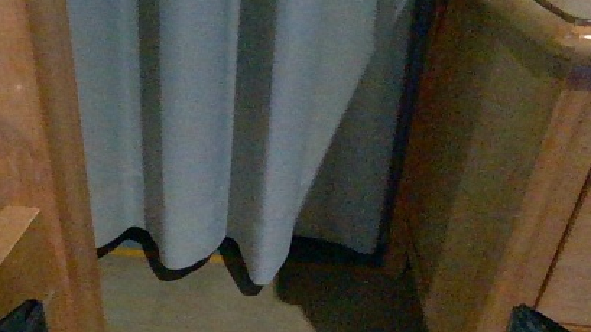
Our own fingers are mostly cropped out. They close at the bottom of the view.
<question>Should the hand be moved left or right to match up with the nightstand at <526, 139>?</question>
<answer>right</answer>
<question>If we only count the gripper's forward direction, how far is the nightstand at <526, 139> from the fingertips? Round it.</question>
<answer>31 centimetres</answer>
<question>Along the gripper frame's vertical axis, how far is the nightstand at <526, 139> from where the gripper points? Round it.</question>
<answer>down: 10 centimetres</answer>
